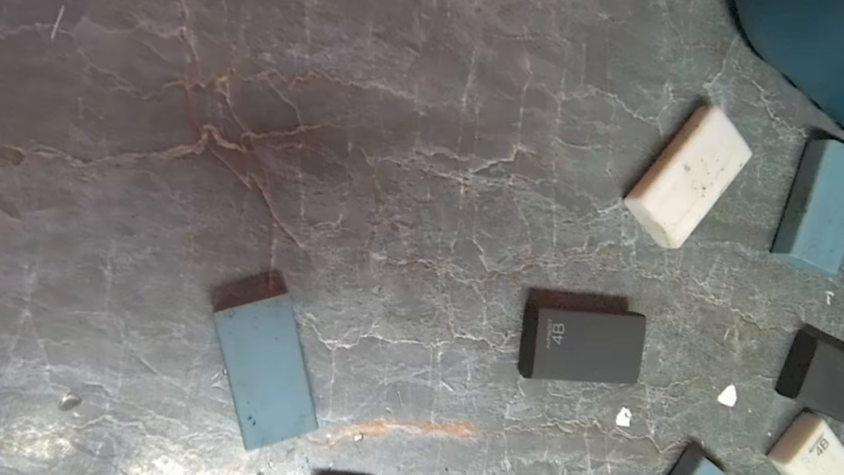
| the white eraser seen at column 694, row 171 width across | 2.8 cm. |
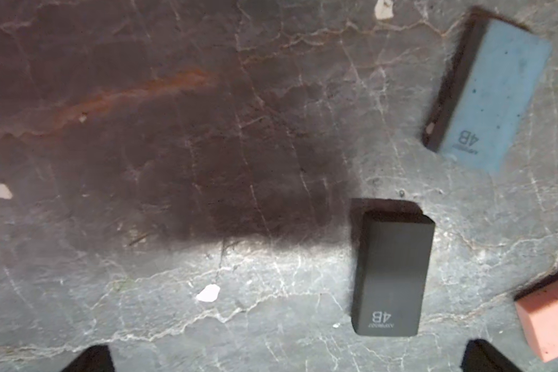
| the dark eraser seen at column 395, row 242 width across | 2.6 cm. |
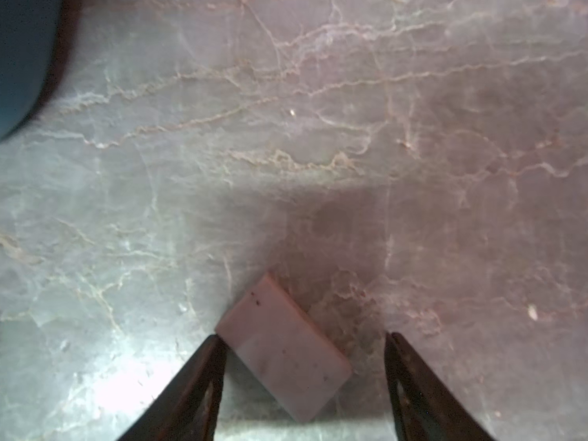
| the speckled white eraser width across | 2.6 cm. |
